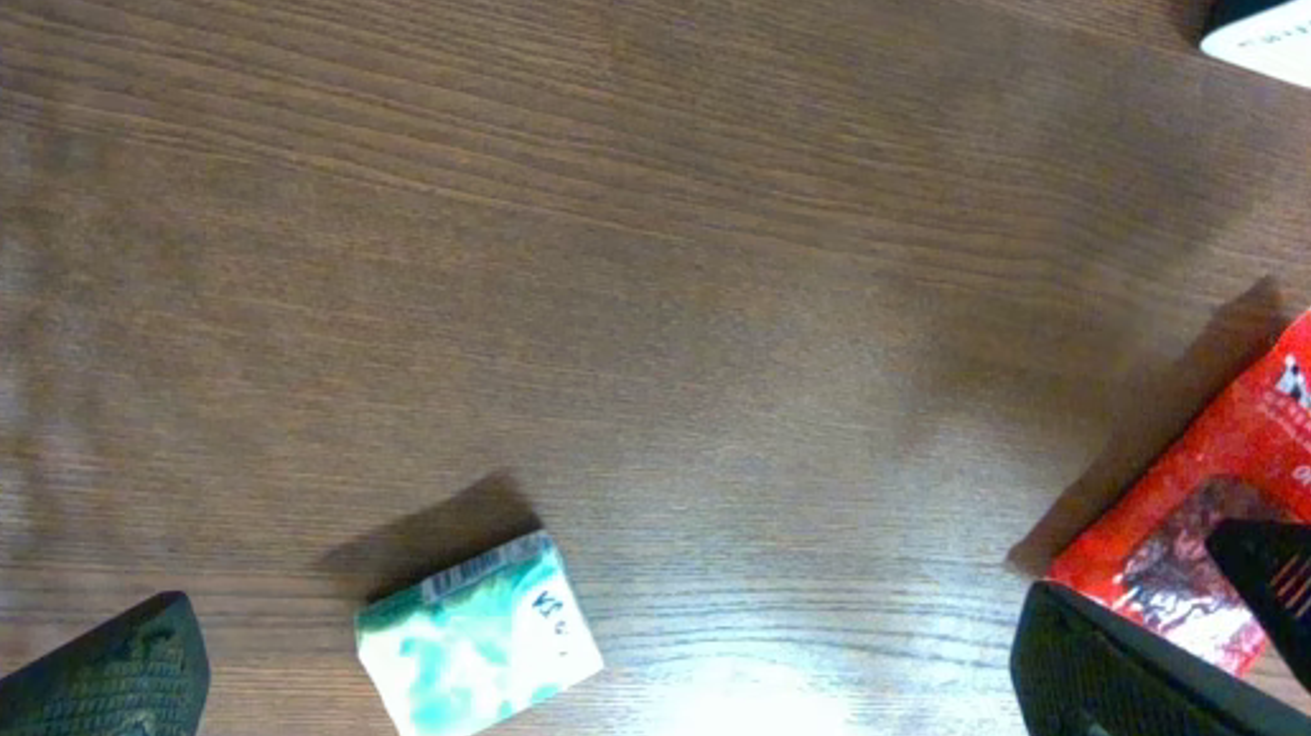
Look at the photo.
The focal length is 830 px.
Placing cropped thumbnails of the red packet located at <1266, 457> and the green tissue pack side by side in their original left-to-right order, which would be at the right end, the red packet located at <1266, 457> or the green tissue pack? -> the red packet
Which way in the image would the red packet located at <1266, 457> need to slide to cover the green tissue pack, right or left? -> left
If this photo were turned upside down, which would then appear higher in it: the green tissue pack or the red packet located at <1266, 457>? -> the green tissue pack
